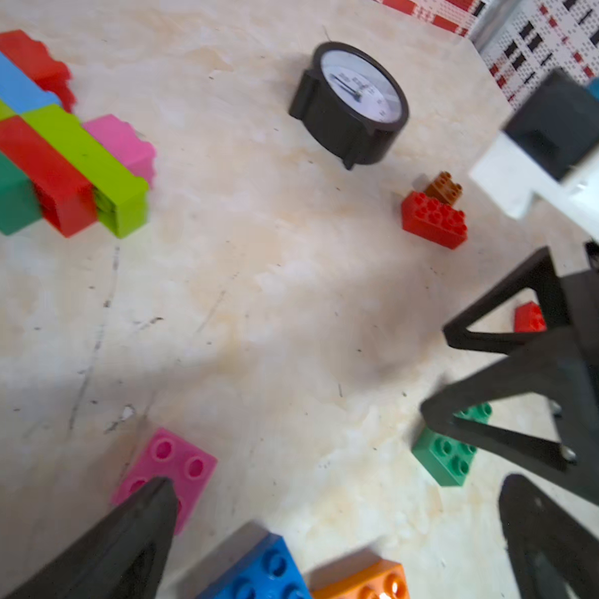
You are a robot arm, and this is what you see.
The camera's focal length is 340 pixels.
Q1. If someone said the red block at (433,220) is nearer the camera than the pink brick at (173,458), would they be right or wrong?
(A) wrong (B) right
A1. (A)

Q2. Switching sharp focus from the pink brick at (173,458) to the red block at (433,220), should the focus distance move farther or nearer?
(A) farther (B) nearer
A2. (A)

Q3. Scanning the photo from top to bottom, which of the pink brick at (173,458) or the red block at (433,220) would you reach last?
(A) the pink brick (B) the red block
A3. (A)

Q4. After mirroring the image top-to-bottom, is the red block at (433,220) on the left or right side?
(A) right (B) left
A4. (A)

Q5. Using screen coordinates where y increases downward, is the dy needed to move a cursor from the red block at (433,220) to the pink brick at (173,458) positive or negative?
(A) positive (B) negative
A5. (A)

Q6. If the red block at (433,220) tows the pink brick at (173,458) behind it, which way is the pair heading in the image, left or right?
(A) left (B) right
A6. (B)

